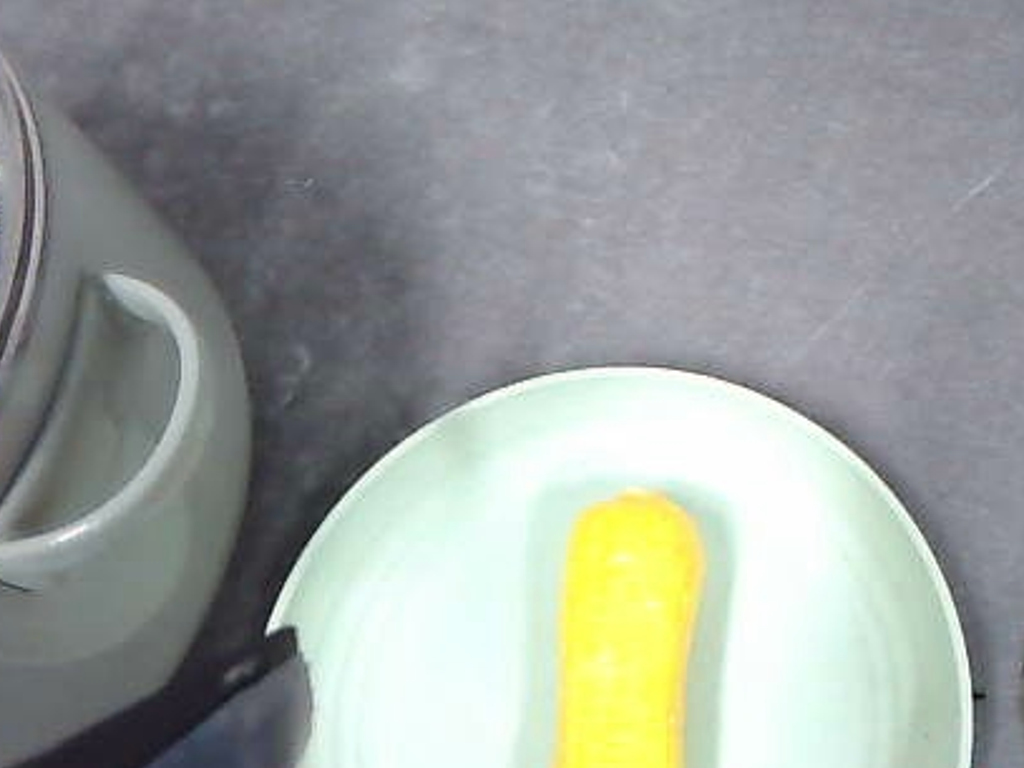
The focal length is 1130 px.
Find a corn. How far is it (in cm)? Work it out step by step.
Position in the image: (625, 718)
Edges: (554, 744), (682, 756)
Span in the image = sqrt((682 - 554)**2 + (756 - 744)**2) = 129 px
Actual span ~ 3.4 cm
Depth = focal length * actual span / span in the image = 1130 * 3.4 / 129 = 29.8 cm
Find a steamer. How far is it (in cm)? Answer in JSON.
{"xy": [96, 545], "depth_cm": 24.4}
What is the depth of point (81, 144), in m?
0.295
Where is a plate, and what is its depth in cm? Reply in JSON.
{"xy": [849, 595], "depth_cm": 33.9}
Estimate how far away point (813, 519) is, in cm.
34.6
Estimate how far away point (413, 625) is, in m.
0.347
